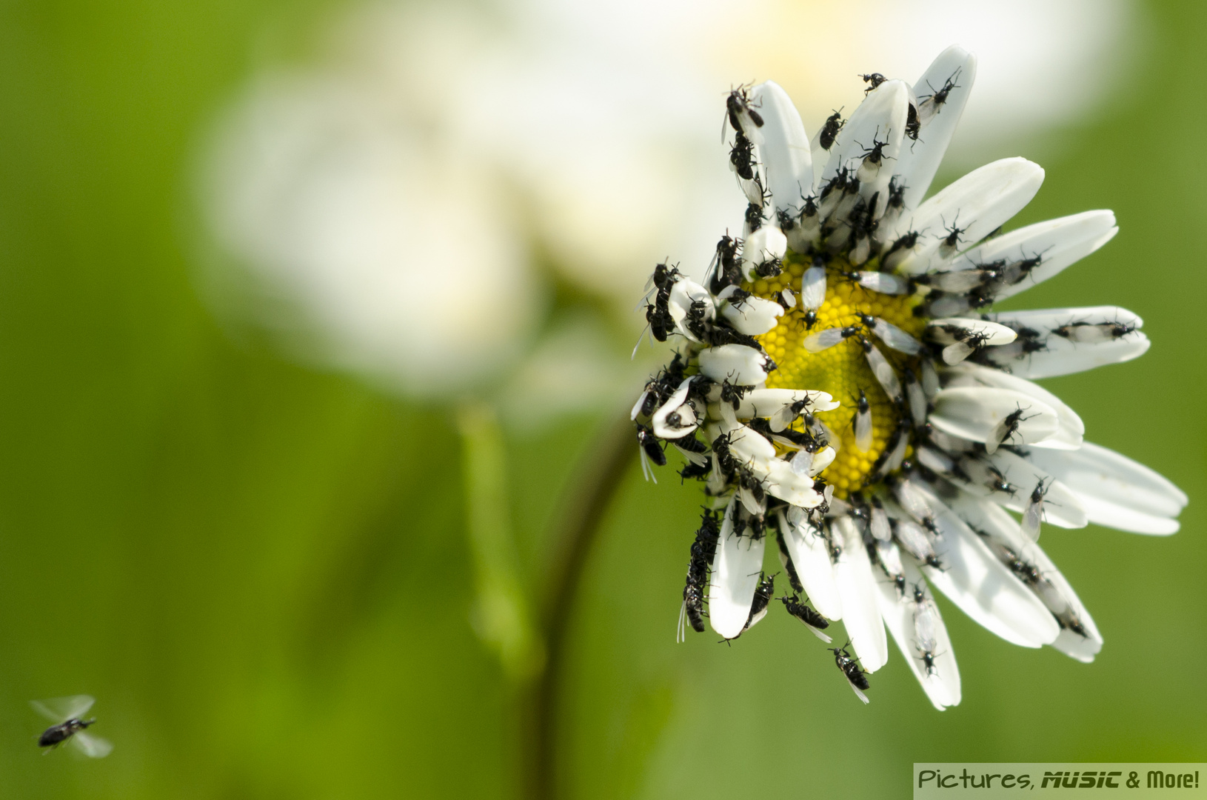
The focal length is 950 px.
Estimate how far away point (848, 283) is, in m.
0.058
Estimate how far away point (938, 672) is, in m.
0.057
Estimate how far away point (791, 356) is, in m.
0.057
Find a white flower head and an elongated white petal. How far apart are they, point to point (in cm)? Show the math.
White flower head: at (888, 390), depth: about 6.0 cm
Elongated white petal: at (1042, 247), depth: about 5.8 cm
Offset in the image plane: about 1.2 cm
Depth offset = 6.0 - 5.8 = 0.2 cm
Distance = sqrt(offset in the image plane^2 + depth offset^2) = sqrt(1.2^2 + 0.2^2) = 1.2 cm
